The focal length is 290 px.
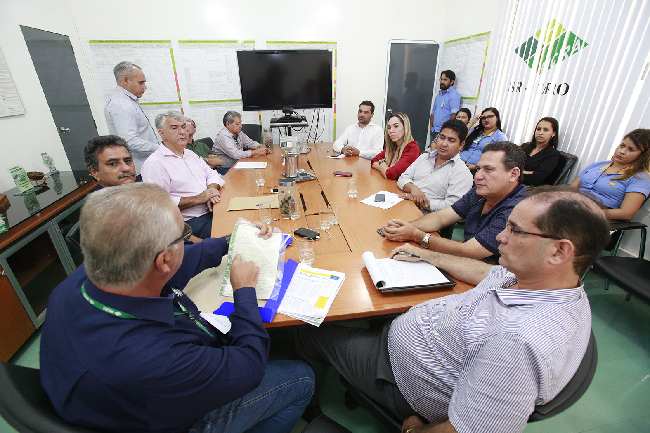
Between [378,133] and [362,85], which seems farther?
[362,85]

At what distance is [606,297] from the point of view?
96.5 inches

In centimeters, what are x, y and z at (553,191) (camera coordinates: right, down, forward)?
(77, -8, 96)

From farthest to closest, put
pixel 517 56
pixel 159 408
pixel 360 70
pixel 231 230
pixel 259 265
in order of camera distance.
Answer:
pixel 360 70 > pixel 517 56 > pixel 231 230 > pixel 259 265 > pixel 159 408

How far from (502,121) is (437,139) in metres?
2.40

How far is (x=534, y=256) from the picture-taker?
2.99ft

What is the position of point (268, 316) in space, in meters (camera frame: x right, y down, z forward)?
(-0.22, 0.39, 1.13)

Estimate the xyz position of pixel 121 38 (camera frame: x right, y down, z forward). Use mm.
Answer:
(-3086, -2712, 4348)

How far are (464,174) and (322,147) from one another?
8.66ft

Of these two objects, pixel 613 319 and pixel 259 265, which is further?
pixel 613 319

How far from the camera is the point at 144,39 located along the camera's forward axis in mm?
4398

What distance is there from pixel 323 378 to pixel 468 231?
135 centimetres

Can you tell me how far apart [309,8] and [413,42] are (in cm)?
194

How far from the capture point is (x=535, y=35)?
3.54m

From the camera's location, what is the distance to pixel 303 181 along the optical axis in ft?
9.33

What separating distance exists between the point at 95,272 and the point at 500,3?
18.0 feet

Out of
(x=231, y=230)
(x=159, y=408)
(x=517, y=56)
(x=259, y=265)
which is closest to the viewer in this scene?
(x=159, y=408)

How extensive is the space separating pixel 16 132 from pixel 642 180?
18.3 feet

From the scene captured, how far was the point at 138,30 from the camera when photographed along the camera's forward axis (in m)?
4.35

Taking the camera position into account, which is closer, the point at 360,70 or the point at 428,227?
the point at 428,227

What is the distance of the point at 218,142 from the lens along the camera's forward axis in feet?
13.1

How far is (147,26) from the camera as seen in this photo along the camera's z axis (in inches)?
171

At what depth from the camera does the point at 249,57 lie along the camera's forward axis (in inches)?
173
